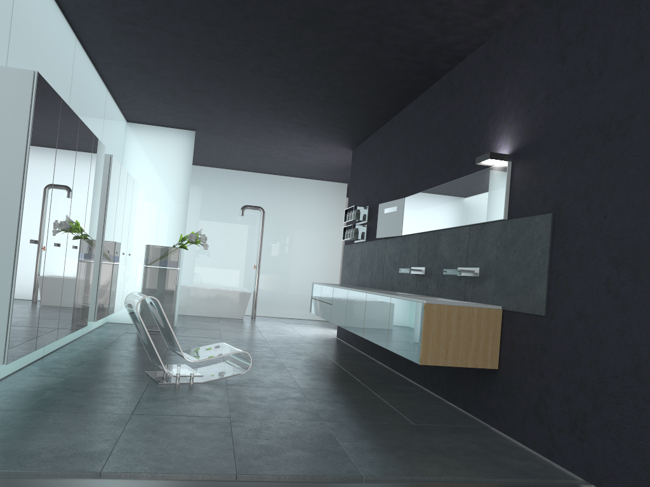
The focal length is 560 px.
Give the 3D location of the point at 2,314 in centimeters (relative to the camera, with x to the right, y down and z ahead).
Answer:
(-239, 43, 417)

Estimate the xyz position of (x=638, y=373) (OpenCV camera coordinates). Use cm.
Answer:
(189, 71, 338)

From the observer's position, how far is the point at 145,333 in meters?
5.60

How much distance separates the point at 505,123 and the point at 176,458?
403 cm

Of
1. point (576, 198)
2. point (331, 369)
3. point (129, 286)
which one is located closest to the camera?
point (576, 198)

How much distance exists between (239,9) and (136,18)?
1252 mm

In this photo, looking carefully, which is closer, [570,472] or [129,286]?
[570,472]

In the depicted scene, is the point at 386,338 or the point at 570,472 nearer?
the point at 570,472

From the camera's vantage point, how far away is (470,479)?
11.9 feet

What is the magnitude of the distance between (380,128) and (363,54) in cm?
309

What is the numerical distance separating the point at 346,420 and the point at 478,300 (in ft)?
5.70

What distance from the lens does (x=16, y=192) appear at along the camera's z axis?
165 inches

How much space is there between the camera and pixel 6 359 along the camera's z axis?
4.17 m

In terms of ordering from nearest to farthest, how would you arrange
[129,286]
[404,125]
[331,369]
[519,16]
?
[519,16]
[331,369]
[404,125]
[129,286]

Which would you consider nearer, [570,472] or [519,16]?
[570,472]

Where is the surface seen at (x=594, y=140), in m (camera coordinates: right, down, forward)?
(1.91, -0.82, 3.99)

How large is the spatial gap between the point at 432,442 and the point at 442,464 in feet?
1.71

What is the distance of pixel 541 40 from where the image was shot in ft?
15.7

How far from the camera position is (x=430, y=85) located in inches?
287

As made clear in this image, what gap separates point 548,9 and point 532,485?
12.3 feet

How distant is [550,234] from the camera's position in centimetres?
437

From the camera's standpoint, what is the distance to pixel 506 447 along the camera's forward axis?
14.5 ft

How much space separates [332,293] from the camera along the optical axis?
8503 mm
